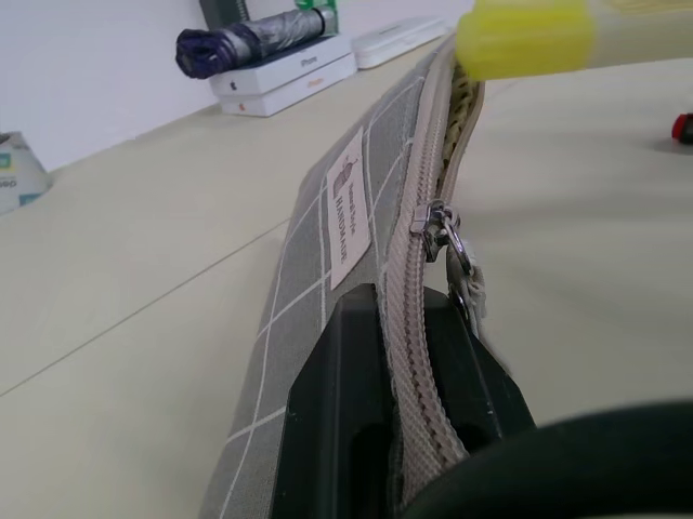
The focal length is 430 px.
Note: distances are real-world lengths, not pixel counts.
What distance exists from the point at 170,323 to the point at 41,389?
0.07 meters

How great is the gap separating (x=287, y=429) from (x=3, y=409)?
0.23 meters

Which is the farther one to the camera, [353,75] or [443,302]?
[353,75]

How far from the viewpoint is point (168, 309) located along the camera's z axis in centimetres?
24.6

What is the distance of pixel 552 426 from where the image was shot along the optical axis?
0.159 feet

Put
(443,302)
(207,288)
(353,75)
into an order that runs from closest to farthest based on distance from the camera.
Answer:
(443,302) < (207,288) < (353,75)

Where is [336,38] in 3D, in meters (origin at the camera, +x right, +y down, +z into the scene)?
(-0.014, -0.291, 0.549)

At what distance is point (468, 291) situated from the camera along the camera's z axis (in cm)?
7.4

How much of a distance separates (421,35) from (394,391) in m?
0.68

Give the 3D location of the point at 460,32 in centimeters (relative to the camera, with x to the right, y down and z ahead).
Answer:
(3.2, -6.5, 12.0)

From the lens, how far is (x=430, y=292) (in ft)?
0.25

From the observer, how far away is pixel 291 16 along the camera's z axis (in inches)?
20.89

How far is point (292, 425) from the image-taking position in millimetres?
63

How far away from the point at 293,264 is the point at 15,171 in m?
0.45

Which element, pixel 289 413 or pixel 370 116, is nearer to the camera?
pixel 289 413

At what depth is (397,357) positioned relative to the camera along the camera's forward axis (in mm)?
64

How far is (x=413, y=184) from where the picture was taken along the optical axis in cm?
9.0

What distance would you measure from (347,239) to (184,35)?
0.45 metres

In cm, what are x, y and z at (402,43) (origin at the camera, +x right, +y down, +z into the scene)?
(7.9, -31.4, 60.7)

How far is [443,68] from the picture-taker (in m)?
0.12

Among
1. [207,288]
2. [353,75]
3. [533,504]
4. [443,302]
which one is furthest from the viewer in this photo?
[353,75]

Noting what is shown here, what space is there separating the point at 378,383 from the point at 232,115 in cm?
56.5
